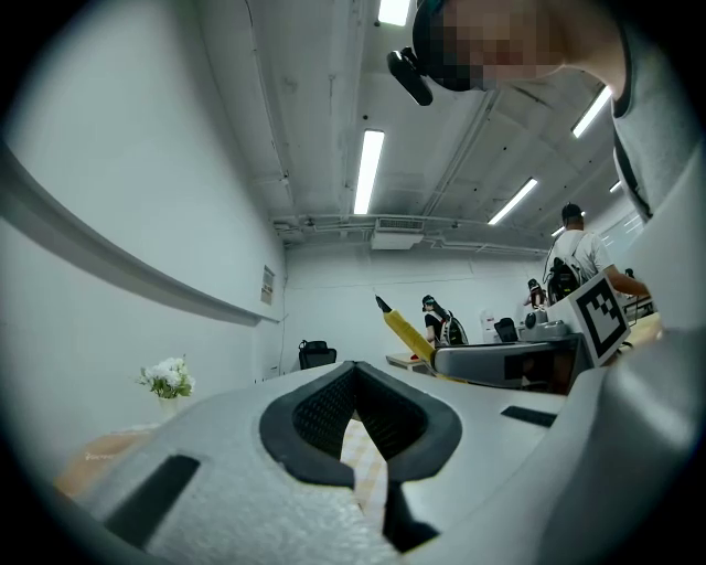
Prompt: How much distance lies between pixel 479,234 and pixel 250,377, point to point?
(A) 3.0 metres
(B) 5.4 metres
(C) 17.6 metres
(D) 9.7 metres
Response: B

Prompt: So how far away from us is pixel 373,258 in this picture?
(A) 3.3 metres
(B) 5.3 metres
Response: A

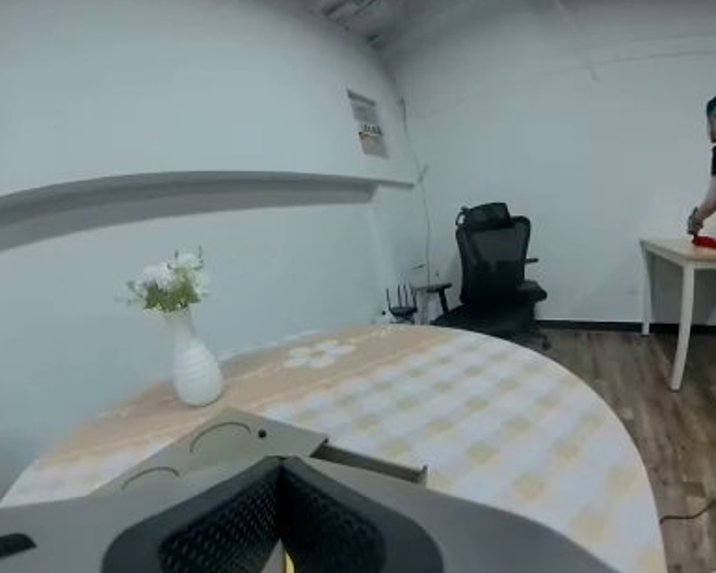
Prompt: How much distance lies between pixel 66,454 and pixel 426,313, point to point?
(A) 9.9 metres
(B) 19.0 metres
(C) 5.1 metres
(D) 2.7 metres
Response: D

Prompt: So how far away from us is pixel 322,317 in this picture?
(A) 15.8 metres
(B) 1.7 metres
(C) 7.6 metres
(D) 3.6 metres
Response: B

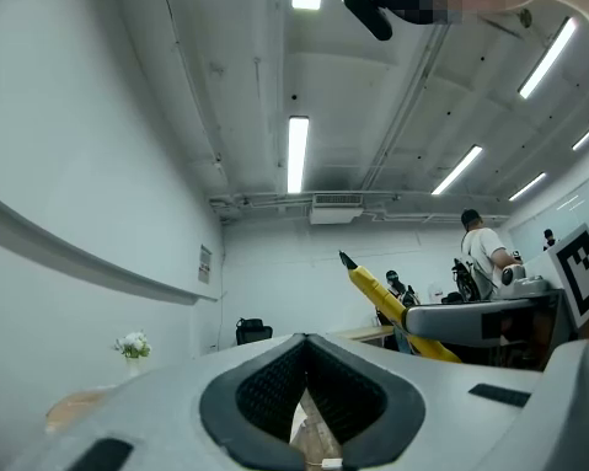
Prompt: How much distance lies between pixel 289,241 and pixel 159,250, point to point?
(A) 4.9 metres
(B) 2.3 metres
(C) 1.1 metres
Response: B

Prompt: So how far away from us is pixel 220,95 in this picture?
(A) 1.7 metres
(B) 3.6 metres
(C) 16.6 metres
(D) 7.7 metres
Response: A

